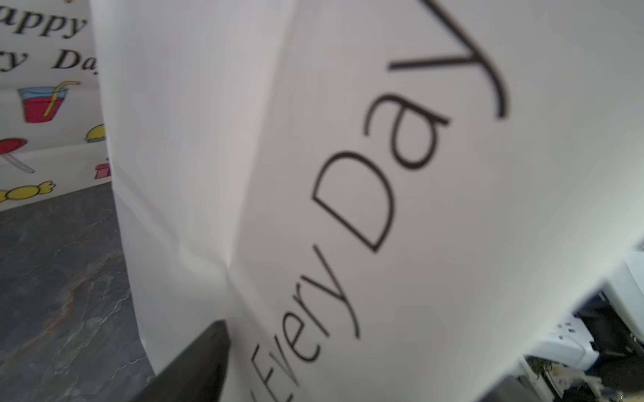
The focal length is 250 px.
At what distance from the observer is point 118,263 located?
10.21 inches

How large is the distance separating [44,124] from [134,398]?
0.21 m

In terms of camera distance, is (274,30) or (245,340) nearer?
(274,30)

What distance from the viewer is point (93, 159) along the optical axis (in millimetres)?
239

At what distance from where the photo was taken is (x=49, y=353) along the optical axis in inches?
8.04

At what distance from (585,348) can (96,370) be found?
57.3 centimetres

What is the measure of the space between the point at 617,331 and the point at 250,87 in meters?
0.55

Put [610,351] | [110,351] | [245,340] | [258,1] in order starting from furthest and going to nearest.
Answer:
[610,351], [110,351], [245,340], [258,1]

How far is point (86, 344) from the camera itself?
8.63 inches

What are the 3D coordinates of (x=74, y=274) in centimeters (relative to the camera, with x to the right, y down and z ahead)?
(-22.6, 6.2, 23.3)

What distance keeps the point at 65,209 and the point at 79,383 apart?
0.15 meters

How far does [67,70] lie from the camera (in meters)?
0.16

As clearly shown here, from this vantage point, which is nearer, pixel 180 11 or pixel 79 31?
pixel 180 11

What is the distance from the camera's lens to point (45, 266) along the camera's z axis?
223 mm

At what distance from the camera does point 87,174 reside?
0.25 m

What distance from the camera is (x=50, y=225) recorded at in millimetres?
236

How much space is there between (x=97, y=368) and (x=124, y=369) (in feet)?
0.06

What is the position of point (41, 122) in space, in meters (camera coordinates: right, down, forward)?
(-0.194, -0.051, 0.175)

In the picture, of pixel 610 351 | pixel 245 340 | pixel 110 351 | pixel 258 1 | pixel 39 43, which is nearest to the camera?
pixel 258 1

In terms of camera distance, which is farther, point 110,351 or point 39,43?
point 110,351

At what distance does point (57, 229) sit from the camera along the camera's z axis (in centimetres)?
23.9

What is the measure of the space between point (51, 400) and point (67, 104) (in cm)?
20.6

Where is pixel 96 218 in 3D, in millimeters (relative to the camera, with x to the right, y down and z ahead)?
(-234, 16, 264)
